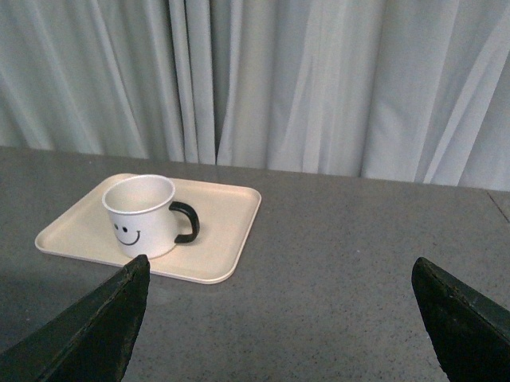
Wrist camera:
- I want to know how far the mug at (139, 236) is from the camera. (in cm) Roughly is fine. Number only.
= 41
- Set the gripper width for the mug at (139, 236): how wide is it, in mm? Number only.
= 95
